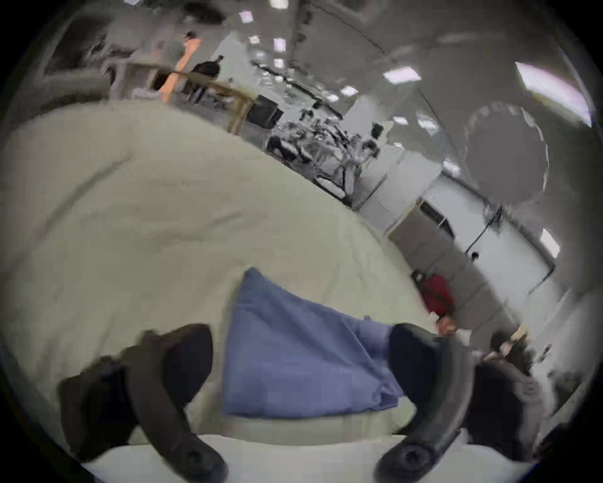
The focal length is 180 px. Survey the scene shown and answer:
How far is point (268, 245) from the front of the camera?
0.320m

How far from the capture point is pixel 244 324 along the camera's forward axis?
176 millimetres

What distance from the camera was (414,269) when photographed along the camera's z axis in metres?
1.020

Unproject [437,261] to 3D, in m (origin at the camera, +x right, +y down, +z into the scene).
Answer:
(0.837, 0.118, 0.888)

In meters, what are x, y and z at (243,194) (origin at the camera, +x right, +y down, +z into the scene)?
(-0.140, -0.115, 0.406)

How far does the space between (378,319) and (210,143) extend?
793 millimetres

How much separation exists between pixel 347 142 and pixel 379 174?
5.453 feet

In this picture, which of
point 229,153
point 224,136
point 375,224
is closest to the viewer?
point 229,153

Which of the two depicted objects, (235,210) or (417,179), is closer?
(235,210)

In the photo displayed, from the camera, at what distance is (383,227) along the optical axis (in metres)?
2.864

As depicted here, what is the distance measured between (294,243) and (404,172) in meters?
3.369

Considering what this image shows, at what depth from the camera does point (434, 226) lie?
3.300 feet

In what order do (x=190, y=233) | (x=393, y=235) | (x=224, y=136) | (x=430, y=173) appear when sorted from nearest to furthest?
1. (x=190, y=233)
2. (x=224, y=136)
3. (x=393, y=235)
4. (x=430, y=173)

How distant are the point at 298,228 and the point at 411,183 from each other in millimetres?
3063

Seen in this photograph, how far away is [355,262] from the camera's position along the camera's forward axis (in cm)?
52.6

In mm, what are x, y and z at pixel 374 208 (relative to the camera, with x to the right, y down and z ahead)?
(1410, -654, 3223)

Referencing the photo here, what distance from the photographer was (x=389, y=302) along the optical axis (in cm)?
48.2

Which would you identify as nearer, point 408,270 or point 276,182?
point 276,182

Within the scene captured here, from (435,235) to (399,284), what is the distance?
1.963 feet

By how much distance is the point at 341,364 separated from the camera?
20.2 centimetres

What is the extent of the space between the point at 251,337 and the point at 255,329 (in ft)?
0.040

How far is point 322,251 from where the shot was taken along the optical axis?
17.38 inches

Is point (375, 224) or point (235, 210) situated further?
point (375, 224)
